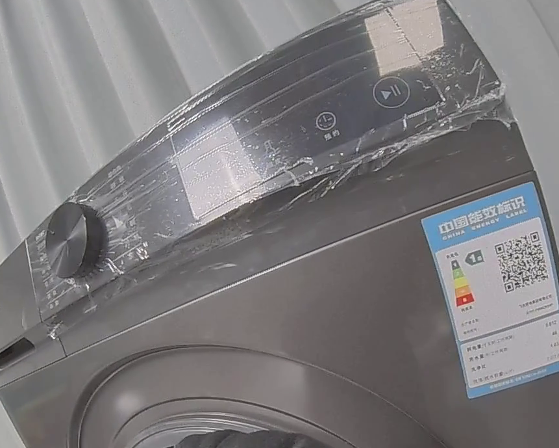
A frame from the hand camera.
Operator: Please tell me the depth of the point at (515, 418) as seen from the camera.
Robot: ~6.5 in
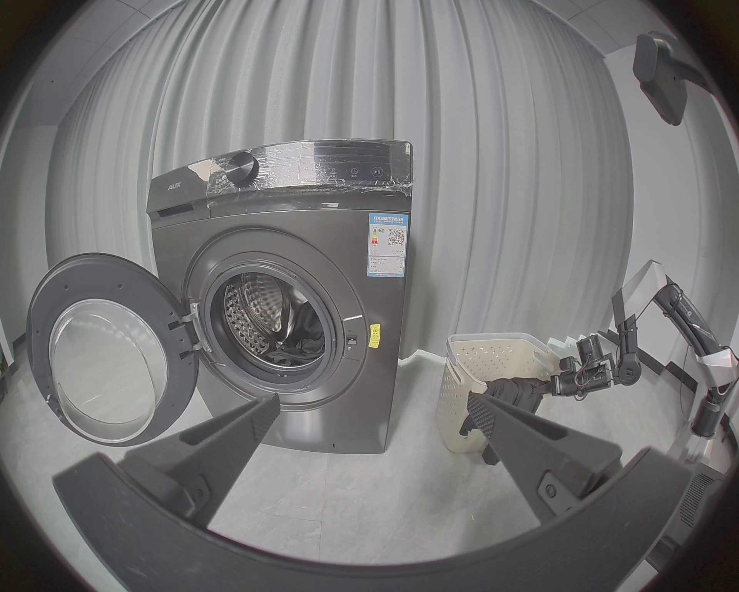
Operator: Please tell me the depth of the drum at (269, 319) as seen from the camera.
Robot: ~27.5 in
